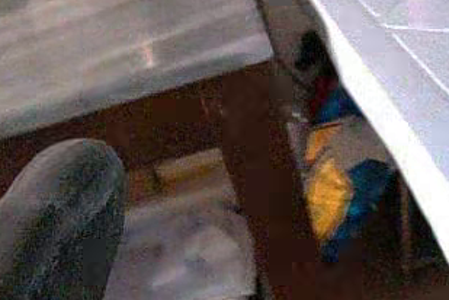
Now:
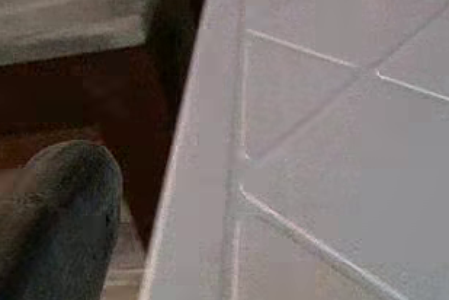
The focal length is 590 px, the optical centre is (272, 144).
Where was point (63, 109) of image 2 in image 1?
[193, 134]
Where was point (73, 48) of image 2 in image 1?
[209, 71]
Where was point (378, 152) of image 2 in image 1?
out of view
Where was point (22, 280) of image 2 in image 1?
on the gripper
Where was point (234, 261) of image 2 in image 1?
out of view
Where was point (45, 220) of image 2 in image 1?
on the gripper
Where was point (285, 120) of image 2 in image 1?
out of view
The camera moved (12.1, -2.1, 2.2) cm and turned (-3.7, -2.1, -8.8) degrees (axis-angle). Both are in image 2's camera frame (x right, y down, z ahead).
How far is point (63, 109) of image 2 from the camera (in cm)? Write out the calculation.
In image 1: (193, 134)
Lens distortion: small
With the camera's turn undone = (193, 134) rotated by (3.7, 2.1, 8.8) degrees = (220, 86)
Shift in x = 220 - 63 = 157 px
Pixels from centre = 220 - 272 = -52 px
Depth = (focal length × move right - pixels from centre × move ahead) / shift = (590 × 12.1 - (-52) × 2.2) / 157 = (7139 - (-114.4)) / 157 = 7253.4 / 157 = 46.2 cm
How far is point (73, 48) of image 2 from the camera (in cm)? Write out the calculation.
In image 1: (209, 71)
Lens distortion: small
With the camera's turn undone = (209, 71) rotated by (3.7, 2.1, 8.8) degrees = (245, 25)
Shift in x = 245 - 73 = 172 px
Pixels from centre = 245 - 272 = -27 px
Depth = (focal length × move right - pixels from centre × move ahead) / shift = (590 × 12.1 - (-27) × 2.2) / 172 = (7139 - (-59.4)) / 172 = 7198.4 / 172 = 41.9 cm
